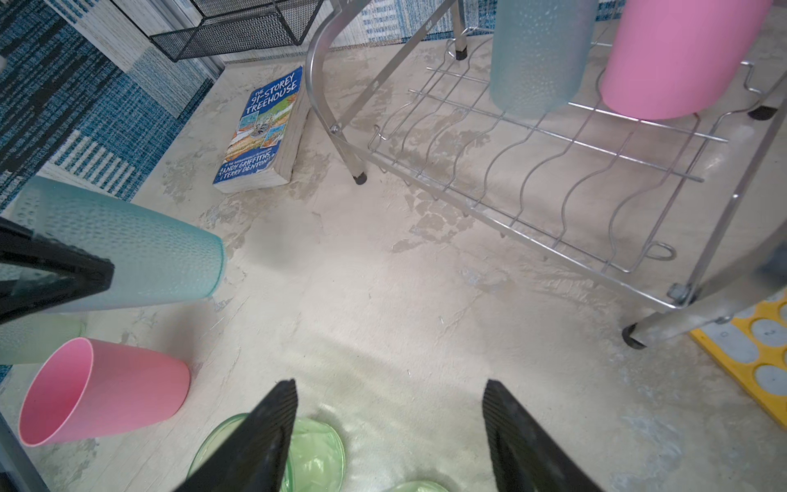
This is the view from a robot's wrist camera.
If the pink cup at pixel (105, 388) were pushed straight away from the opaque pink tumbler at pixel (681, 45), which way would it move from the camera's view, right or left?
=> Left.
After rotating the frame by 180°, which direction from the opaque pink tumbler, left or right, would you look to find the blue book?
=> Right.
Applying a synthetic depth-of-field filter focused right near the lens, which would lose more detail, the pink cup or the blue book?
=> The blue book.
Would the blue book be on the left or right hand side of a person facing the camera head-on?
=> Right.
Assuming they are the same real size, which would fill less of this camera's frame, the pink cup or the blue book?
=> The blue book.
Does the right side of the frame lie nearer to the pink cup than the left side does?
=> No.
